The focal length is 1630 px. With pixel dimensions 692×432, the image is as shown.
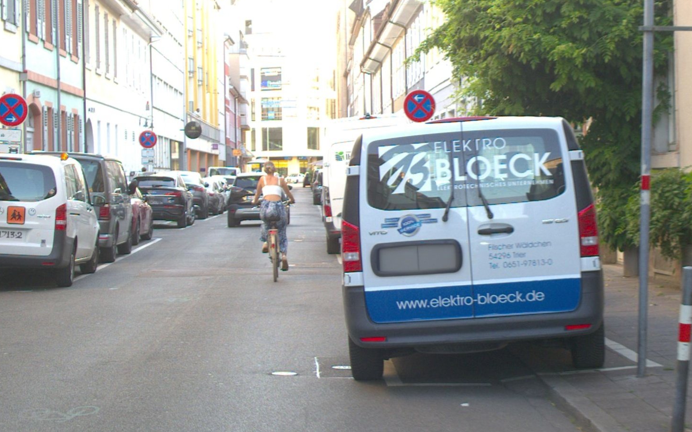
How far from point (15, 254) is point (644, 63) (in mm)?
8977

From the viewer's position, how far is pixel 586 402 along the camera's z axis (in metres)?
10.6

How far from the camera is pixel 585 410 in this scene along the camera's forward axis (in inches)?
401

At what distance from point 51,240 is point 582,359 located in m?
12.5

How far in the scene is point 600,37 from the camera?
63.9 ft

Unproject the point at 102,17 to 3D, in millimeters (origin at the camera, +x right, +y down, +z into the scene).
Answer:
(-8178, -6616, 54521)

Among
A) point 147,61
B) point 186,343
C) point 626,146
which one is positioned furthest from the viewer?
point 147,61

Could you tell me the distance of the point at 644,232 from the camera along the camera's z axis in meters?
18.6

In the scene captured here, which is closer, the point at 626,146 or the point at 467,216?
the point at 467,216

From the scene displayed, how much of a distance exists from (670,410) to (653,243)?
36.4ft

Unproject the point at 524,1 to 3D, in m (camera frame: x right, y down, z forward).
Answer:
(2.16, -2.59, 19.70)

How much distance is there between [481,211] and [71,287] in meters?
12.9

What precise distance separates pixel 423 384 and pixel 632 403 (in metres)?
1.97

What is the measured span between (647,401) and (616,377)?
117 centimetres

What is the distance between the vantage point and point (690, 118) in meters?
20.2

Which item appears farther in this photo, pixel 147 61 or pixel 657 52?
pixel 147 61

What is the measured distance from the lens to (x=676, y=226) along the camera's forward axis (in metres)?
17.9

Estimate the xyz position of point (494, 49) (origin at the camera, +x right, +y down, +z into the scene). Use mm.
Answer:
(1886, -2108, 20724)

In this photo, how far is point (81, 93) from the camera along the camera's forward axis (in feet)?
161

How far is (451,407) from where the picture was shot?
10830 mm

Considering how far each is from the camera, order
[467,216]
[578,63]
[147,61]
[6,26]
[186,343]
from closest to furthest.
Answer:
1. [467,216]
2. [186,343]
3. [578,63]
4. [6,26]
5. [147,61]

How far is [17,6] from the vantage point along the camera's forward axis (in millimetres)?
38508
